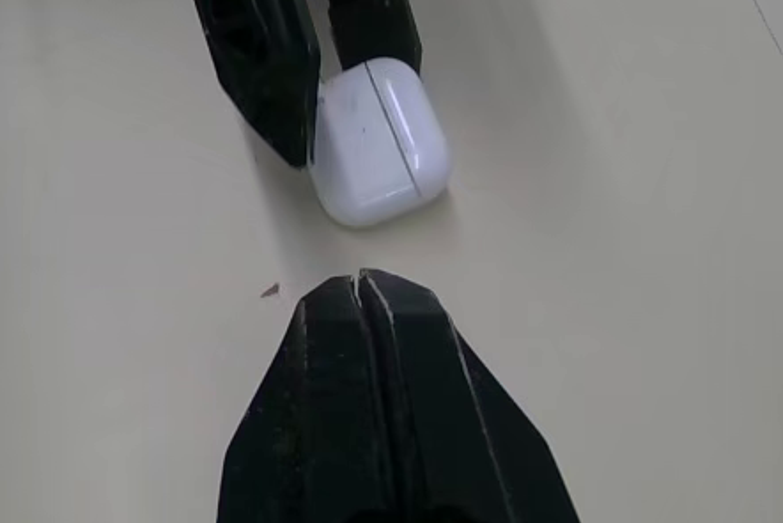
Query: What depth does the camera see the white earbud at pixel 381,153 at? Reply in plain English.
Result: The distance from the camera to the white earbud at pixel 381,153 is 21.8 cm.
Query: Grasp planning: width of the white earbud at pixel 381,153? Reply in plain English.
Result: The real width of the white earbud at pixel 381,153 is roughly 4.3 cm.
